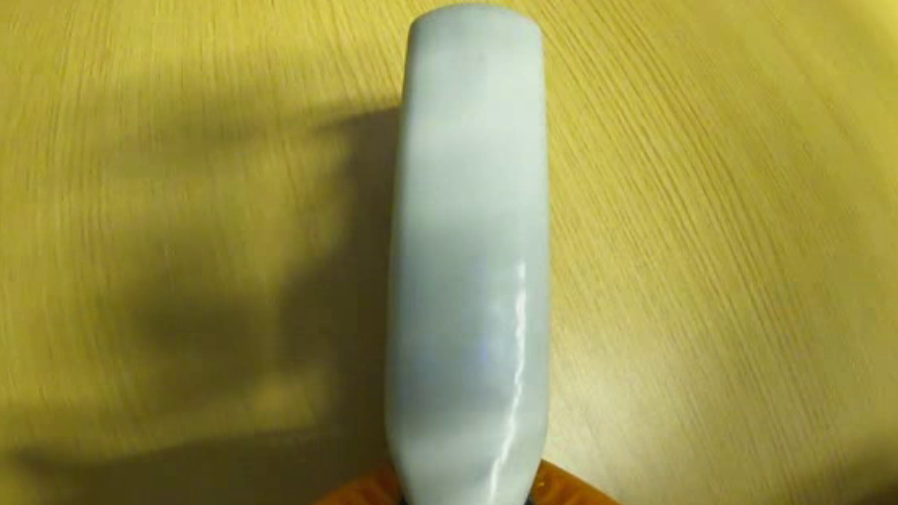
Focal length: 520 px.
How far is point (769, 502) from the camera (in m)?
0.16
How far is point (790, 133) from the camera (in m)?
0.21
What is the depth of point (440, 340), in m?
0.10
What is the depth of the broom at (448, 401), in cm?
10.7
